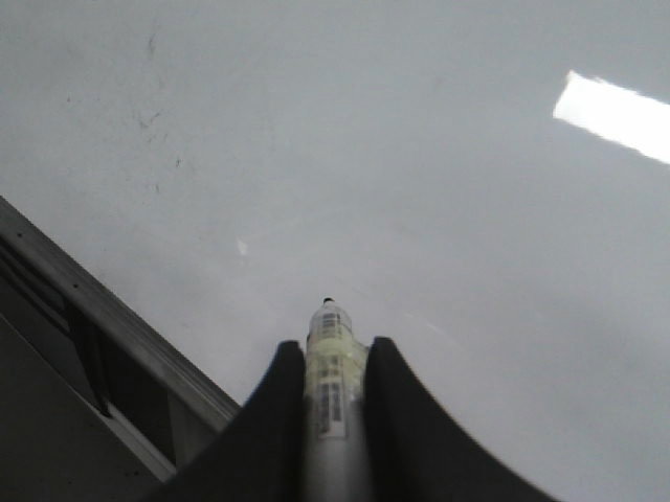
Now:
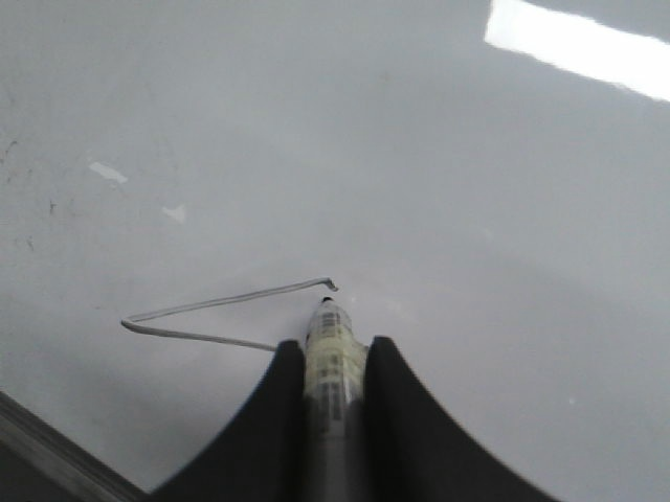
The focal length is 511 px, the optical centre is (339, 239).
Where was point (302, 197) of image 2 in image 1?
[365, 165]
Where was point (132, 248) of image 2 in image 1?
[232, 196]
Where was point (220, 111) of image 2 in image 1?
[312, 99]
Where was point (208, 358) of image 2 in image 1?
[278, 283]
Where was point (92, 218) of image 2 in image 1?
[206, 171]
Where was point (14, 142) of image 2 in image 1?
[157, 114]
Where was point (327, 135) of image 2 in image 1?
[390, 120]
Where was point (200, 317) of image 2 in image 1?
[276, 251]
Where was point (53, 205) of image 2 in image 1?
[179, 161]
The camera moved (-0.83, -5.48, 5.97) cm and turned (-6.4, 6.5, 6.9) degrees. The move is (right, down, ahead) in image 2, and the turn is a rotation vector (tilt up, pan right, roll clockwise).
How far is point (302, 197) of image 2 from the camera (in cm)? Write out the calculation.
Same point in image 1: (365, 165)
Lens distortion: small
Without the rotation = (365, 165) rotated by (6.4, -6.5, -6.9) degrees = (294, 106)
Disparity in y = 106 - 197 = -91 px
Pixels from centre = 106 - 239 = -133 px
Depth = (focal length * move down - pixels from centre * move ahead) / disparity = (511 * (-5.48) - (-133) * 5.97) / (-91) = (-2800.28 - (-794.01)) / (-91) = -2006.27 / (-91) = 22.0 cm
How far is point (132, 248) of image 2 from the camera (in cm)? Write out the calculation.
Same point in image 1: (232, 196)
Lens distortion: small
Without the rotation = (232, 196) rotated by (6.4, -6.5, -6.9) degrees = (160, 153)
Disparity in y = 153 - 248 = -95 px
Pixels from centre = 153 - 239 = -86 px
Depth = (focal length * move down - pixels from centre * move ahead) / disparity = (511 * (-5.48) - (-86) * 5.97) / (-95) = (-2800.28 - (-513.42)) / (-95) = -2286.86 / (-95) = 24.1 cm
